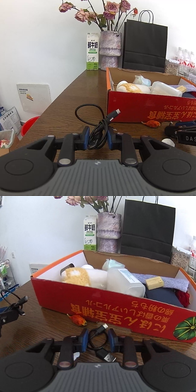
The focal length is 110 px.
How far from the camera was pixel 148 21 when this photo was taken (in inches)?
22.16

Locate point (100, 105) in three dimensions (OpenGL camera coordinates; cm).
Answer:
(0.6, -2.1, -30.5)

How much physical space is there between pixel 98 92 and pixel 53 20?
0.713 m

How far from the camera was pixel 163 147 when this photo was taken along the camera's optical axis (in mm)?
72

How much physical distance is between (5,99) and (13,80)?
0.378 m

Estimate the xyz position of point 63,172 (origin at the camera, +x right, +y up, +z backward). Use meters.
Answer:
(-0.018, -0.039, -0.048)

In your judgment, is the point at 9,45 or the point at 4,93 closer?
the point at 9,45

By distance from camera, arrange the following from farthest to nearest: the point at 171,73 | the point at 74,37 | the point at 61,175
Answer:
the point at 74,37
the point at 171,73
the point at 61,175

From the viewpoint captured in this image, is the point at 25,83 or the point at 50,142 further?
the point at 25,83

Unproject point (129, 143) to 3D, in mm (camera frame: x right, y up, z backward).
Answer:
(25, -35, -79)

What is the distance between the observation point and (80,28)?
26.57 inches

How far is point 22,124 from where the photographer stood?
3.967ft

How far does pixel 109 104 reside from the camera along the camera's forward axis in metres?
0.215

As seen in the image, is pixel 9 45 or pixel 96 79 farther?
pixel 9 45

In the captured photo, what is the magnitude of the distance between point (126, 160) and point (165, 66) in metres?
0.716

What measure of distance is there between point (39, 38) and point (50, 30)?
0.399 feet

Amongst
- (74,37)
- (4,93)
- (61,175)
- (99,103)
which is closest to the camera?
(61,175)

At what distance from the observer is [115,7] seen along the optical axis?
0.418 m

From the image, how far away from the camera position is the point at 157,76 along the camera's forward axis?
1.333ft

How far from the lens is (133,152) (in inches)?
2.64

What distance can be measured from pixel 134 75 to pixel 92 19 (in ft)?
1.282

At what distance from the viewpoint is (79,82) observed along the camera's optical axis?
1.559ft

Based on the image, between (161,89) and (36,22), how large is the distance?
3.244 ft
